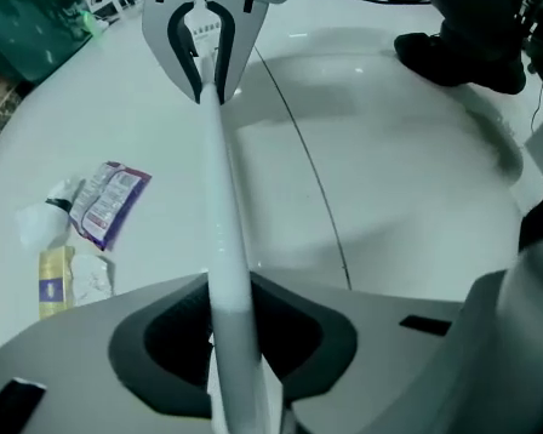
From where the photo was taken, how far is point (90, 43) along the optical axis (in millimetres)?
466

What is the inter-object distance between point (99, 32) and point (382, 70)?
1724mm

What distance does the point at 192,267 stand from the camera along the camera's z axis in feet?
0.51

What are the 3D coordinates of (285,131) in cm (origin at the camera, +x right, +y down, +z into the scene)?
(1.9, -9.6, 19.7)

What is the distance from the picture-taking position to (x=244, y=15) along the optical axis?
0.09m

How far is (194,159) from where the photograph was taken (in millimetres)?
187

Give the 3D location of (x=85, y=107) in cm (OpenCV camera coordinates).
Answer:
(-41.7, -23.4, 22.8)

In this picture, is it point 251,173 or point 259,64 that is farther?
point 259,64

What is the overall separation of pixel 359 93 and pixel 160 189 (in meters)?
0.29

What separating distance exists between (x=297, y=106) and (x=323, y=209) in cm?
13.7

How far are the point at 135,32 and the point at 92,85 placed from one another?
1.466 ft

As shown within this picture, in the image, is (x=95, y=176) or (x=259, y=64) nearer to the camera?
(x=95, y=176)

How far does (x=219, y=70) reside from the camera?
13.0 centimetres

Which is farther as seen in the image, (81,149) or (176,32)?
(81,149)

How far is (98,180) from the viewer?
0.17 metres

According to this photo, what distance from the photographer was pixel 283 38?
10.48 inches

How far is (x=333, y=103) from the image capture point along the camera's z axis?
0.21 metres

